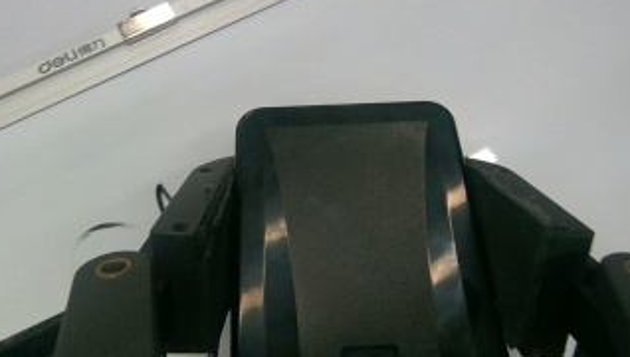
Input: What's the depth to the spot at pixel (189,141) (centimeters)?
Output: 13.3
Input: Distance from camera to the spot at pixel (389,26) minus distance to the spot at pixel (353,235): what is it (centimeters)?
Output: 7.7
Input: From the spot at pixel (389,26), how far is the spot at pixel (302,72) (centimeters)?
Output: 3.7
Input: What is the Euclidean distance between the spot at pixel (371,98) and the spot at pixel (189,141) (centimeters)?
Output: 6.0
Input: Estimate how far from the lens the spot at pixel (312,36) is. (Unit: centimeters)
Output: 15.2
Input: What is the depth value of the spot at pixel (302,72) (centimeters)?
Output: 14.6
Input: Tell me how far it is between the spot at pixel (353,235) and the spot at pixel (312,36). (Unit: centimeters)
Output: 9.6
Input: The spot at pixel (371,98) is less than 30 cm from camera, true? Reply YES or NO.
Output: YES
